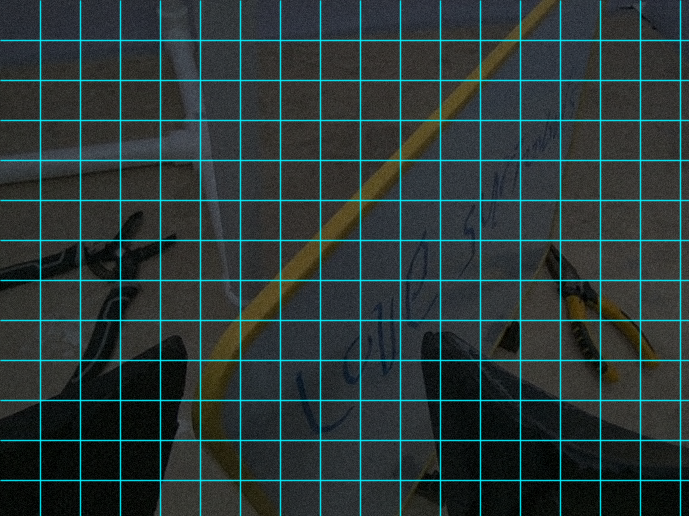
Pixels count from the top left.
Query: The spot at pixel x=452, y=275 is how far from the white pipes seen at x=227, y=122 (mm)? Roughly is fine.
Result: ~132 mm
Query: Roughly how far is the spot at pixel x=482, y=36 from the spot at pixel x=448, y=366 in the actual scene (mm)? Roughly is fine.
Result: My estimate is 720 mm.
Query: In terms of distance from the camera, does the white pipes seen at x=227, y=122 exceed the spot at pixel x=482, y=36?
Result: no
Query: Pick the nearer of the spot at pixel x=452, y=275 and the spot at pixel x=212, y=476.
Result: The spot at pixel x=452, y=275 is in front.
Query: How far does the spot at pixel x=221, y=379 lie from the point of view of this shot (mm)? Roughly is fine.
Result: Approximately 120 mm.
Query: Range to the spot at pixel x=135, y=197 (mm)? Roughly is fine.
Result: The spot at pixel x=135, y=197 sits about 480 mm away.
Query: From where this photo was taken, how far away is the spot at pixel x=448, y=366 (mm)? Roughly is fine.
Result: It's roughly 116 mm from the lens.
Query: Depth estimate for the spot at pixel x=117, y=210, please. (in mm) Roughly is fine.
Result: 469 mm, roughly.
